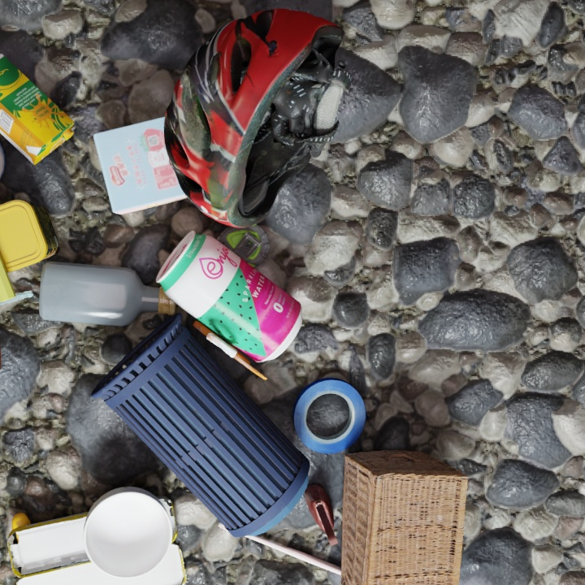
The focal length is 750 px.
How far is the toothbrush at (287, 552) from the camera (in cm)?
95.5
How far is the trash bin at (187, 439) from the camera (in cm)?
87.8
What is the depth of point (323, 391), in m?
0.932
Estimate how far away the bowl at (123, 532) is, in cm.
89.8
